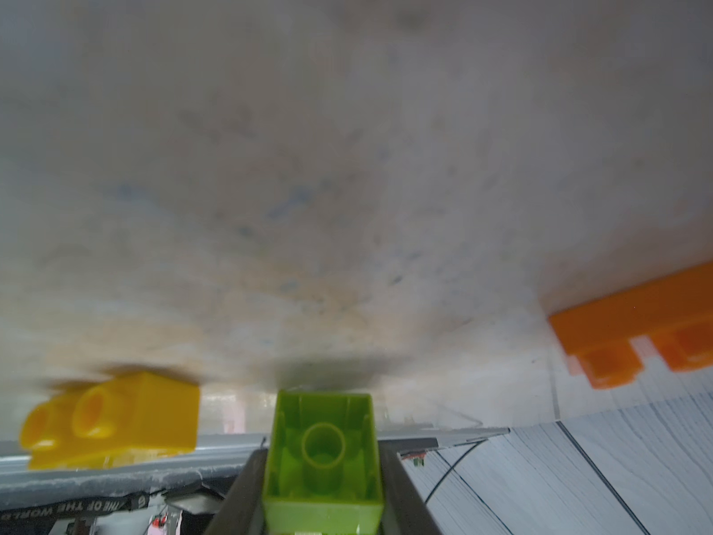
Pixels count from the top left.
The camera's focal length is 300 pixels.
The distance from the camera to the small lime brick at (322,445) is 8.0 cm.
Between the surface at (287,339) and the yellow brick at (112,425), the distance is 4.1 cm.
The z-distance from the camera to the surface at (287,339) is 6.5 cm.
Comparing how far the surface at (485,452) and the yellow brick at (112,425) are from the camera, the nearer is the yellow brick at (112,425).
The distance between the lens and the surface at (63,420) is 6.1 cm.
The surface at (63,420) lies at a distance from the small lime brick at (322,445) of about 6.3 cm.
